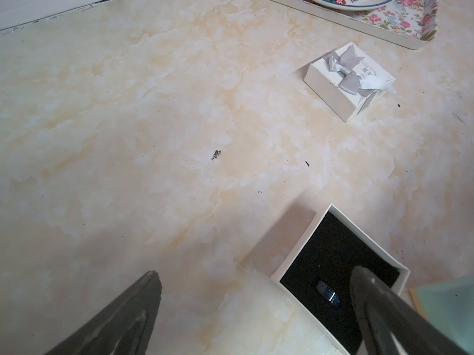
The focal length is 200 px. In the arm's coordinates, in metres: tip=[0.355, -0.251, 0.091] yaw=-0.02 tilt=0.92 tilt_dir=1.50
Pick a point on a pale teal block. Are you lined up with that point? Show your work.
Pale teal block: pixel (466, 313)
Where the gripper would land if lowered straight down: (248, 277)
Gap right in the picture ≈ 0.157 m
Gap up in the picture ≈ -0.022 m
Picture right, in the arm's axes = (cos(yaw), sin(yaw)) = (cos(-0.02), sin(-0.02)) = (1.000, -0.020)
Picture up, in the arm's axes = (-sin(yaw), cos(yaw)) = (0.020, 1.000)
Move = gap right × picture right + gap up × picture up = 0.157 × (1.000, -0.020) + (-0.022) × (0.020, 1.000) = (0.157, -0.025) m
New position = tip + move = (0.355, -0.251) + (0.157, -0.025) = (0.512, -0.276) m
Distance to move = √(0.157² + (-0.025)²) = 0.159 m
Lined up (within 0.02 m)? 0.159 ≥ 0.02, so no
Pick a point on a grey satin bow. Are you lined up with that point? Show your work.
Grey satin bow: pixel (349, 81)
Where the gripper would land if lowered straight down: (248, 277)
Gap right in the picture ≈ 0.113 m
Gap up in the picture ≈ 0.188 m
Picture right, in the arm's axes = (cos(yaw), sin(yaw)) = (cos(-0.02), sin(-0.02)) = (1.000, -0.020)
Picture up, in the arm's axes = (-sin(yaw), cos(yaw)) = (0.020, 1.000)
Move = gap right × picture right + gap up × picture up = 0.113 × (1.000, -0.020) + 0.188 × (0.020, 1.000) = (0.117, 0.186) m
New position = tip + move = (0.355, -0.251) + (0.117, 0.186) = (0.472, -0.065) m
Distance to move = √(0.117² + 0.186²) = 0.220 m
Lined up (within 0.02 m)? 0.220 ≥ 0.02, so no
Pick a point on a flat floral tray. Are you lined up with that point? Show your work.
Flat floral tray: pixel (410, 27)
Where the gripper would land if lowered straight down: (248, 277)
Gap right in the picture ≈ 0.256 m
Gap up in the picture ≈ 0.333 m
Picture right, in the arm's axes = (cos(yaw), sin(yaw)) = (cos(-0.02), sin(-0.02)) = (1.000, -0.020)
Picture up, in the arm's axes = (-sin(yaw), cos(yaw)) = (0.020, 1.000)
Move = gap right × picture right + gap up × picture up = 0.256 × (1.000, -0.020) + 0.333 × (0.020, 1.000) = (0.263, 0.328) m
New position = tip + move = (0.355, -0.251) + (0.263, 0.328) = (0.618, 0.077) m
Distance to move = √(0.263² + 0.328²) = 0.420 m
Lined up (within 0.02 m)? 0.420 ≥ 0.02, so no
